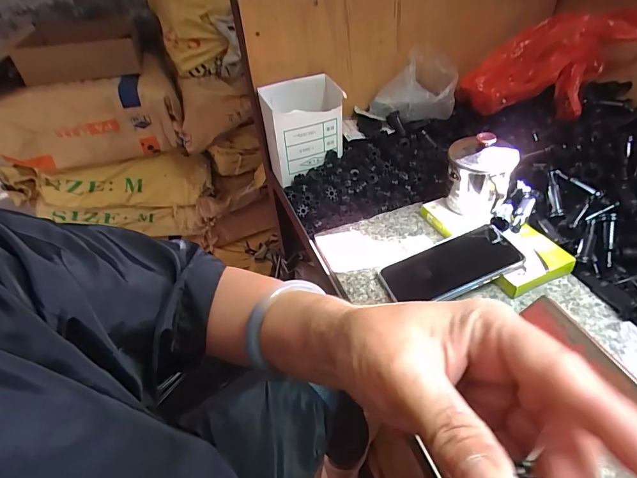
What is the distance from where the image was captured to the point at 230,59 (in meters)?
0.931

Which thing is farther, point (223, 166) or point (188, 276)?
point (223, 166)

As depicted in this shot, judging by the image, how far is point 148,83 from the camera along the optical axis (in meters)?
0.932

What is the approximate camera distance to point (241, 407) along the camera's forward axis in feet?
1.647

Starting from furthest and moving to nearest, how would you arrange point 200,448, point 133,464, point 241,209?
point 241,209 → point 200,448 → point 133,464

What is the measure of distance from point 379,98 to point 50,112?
775 millimetres

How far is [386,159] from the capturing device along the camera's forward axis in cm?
63.2

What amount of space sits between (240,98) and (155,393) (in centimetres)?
91.4

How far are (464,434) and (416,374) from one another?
0.079 feet

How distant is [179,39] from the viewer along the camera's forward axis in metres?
0.927

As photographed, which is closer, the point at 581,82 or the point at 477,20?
the point at 581,82

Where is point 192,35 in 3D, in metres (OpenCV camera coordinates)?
(-0.313, -0.507, 0.919)

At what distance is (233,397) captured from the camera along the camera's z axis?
515mm

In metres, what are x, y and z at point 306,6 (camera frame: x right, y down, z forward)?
(-0.016, -0.320, 0.509)

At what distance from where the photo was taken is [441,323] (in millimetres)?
157

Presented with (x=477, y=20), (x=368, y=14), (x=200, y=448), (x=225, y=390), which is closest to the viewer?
(x=200, y=448)

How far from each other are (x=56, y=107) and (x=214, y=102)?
36.4 centimetres

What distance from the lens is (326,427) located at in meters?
0.513

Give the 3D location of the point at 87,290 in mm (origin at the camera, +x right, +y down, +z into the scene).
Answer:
(-147, 33, 236)

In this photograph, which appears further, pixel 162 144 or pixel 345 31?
pixel 162 144

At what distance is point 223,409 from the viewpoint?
1.666 feet

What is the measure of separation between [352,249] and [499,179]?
21.5 centimetres

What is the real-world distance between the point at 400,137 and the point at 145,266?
19.23 inches
